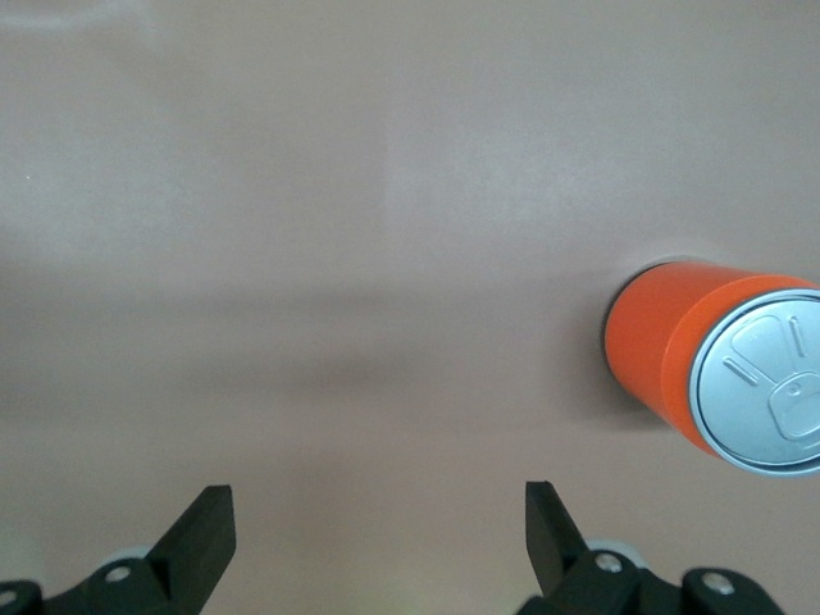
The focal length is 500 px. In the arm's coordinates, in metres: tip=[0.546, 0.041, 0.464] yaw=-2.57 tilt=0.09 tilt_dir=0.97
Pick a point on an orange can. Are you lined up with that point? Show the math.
Orange can: pixel (710, 342)
Where the gripper would land: (431, 300)
Gap right in the image ≈ 0.241 m
Gap up in the image ≈ -0.010 m
Image right, in the arm's axes = (cos(yaw), sin(yaw)) = (cos(-2.57), sin(-2.57)) = (-0.841, -0.541)
Image up, in the arm's axes = (-sin(yaw), cos(yaw)) = (0.541, -0.841)
Move = gap right * image right + gap up * image up = 0.241 * (-0.841, -0.541) + (-0.010) * (0.541, -0.841) = (-0.208, -0.122) m
Target = tip + move = (0.546, 0.041) + (-0.208, -0.122) = (0.338, -0.081) m
Distance to move = sqrt((-0.208)^2 + (-0.122)^2) = 0.241 m
Lined up (within 0.02 m)? 0.241 >= 0.02, so no
